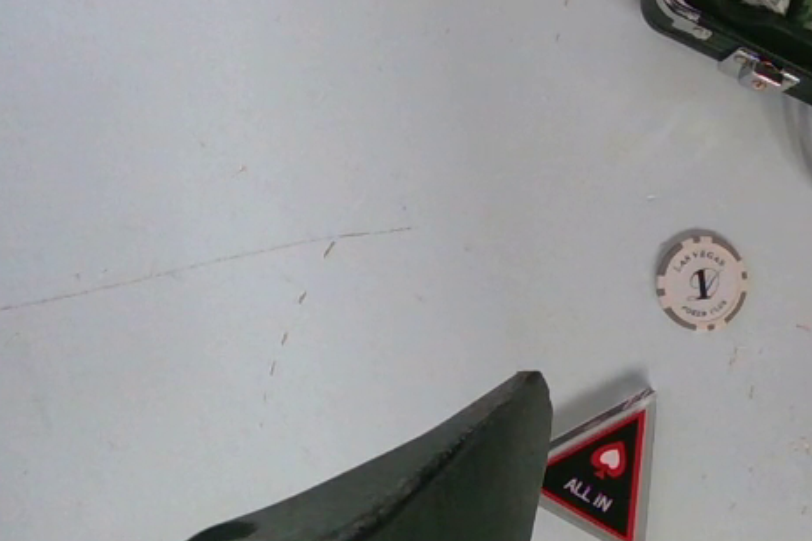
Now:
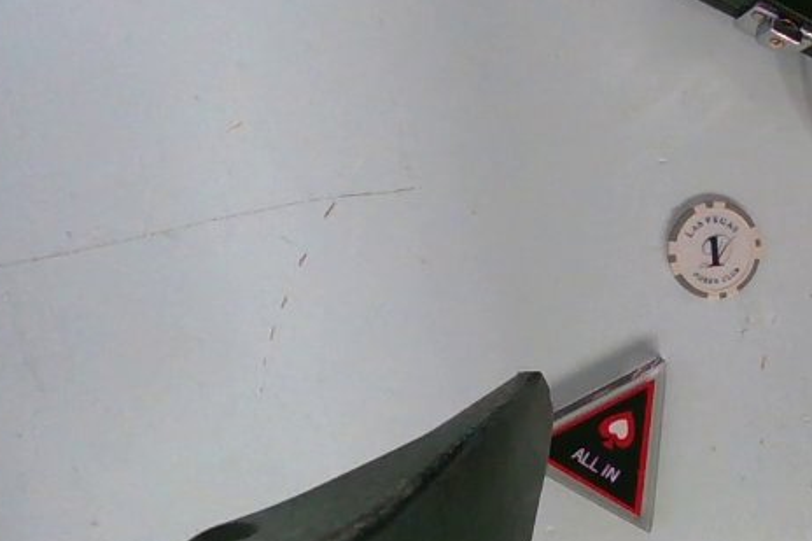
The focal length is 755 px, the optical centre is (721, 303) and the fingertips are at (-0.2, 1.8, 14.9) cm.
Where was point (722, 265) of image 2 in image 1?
[710, 298]
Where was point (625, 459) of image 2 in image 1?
[617, 488]
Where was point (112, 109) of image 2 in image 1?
[120, 155]
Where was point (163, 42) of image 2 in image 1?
[169, 90]
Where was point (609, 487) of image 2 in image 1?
[601, 516]
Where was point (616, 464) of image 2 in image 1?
[608, 494]
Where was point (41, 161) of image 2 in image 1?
[50, 206]
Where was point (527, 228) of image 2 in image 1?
[520, 264]
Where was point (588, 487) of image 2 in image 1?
[581, 516]
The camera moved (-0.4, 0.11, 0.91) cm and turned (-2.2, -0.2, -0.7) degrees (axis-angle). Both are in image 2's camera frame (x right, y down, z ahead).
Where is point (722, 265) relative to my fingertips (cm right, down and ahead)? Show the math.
Same point in image 1: (710, 298)
Lens distortion: small
Corrected for the turn = (710, 298) rotated by (2.2, 0.2, 0.7) degrees = (713, 269)
Disparity in x = 713 - 722 = -9 px, too small to triangulate
Depth by eye ≈ 31.2 cm
Right of the camera = (x - centre x) * depth / focal length = (722 - 721) * 31.2 / 755 = 0.0 cm
Down from the camera = (y - centre y) * depth / focal length = (265 - 303) * 31.2 / 755 = -1.6 cm
Offset = (right, down, depth) - fingertips = (0.0, -1.6, 31.2) - (-0.2, 1.8, 14.9) = (0.2, -3.4, 16.3) cm
Is that point where the fingertips would close? no
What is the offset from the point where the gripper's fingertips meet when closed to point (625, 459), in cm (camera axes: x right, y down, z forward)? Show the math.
Same point in image 1: (617, 488)
Lens distortion: small
Corrected for the turn = (617, 488) rotated by (2.2, 0.2, 0.7) degrees = (619, 456)
Disparity in x = 619 - 625 = -6 px, too small to triangulate
Depth by eye ≈ 29.9 cm
Right of the camera = (x - centre x) * depth / focal length = (625 - 721) * 29.9 / 755 = -3.8 cm
Down from the camera = (y - centre y) * depth / focal length = (459 - 303) * 29.9 / 755 = 6.2 cm
Offset = (right, down, depth) - fingertips = (-3.8, 6.2, 29.9) - (-0.2, 1.8, 14.9) = (-3.6, 4.4, 15.0) cm
Is that point where the fingertips would close? no
